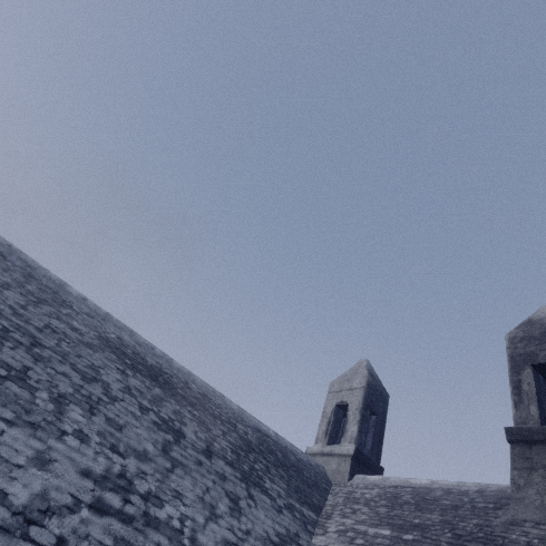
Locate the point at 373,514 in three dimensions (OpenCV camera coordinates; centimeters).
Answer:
(198, 481, 737)

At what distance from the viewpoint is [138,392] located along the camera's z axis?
6.60m

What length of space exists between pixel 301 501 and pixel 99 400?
490cm

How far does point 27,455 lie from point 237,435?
4972mm

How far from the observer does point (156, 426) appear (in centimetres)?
613

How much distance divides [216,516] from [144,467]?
1.37 meters

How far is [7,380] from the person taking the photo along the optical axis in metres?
4.52

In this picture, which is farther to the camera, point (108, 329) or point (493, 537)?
point (108, 329)

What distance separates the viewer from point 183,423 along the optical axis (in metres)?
6.84

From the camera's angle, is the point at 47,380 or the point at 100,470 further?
the point at 47,380

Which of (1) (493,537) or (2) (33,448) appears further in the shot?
(1) (493,537)

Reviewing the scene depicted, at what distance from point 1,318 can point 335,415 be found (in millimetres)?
9854

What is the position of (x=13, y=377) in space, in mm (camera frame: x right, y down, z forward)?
(-3479, 1397, 4646)

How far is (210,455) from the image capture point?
6618 millimetres

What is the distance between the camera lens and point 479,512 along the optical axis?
257 inches

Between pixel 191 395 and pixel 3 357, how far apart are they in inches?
162

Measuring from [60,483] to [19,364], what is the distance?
73.4 inches

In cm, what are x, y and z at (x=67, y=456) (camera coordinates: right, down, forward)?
(-252, 223, 429)

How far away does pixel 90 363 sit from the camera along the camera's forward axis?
6233mm

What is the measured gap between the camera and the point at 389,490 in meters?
8.44

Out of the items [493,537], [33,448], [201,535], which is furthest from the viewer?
[493,537]

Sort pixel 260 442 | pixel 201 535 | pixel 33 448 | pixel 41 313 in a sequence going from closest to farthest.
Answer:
pixel 33 448 < pixel 201 535 < pixel 41 313 < pixel 260 442

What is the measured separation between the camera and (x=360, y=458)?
33.6 ft
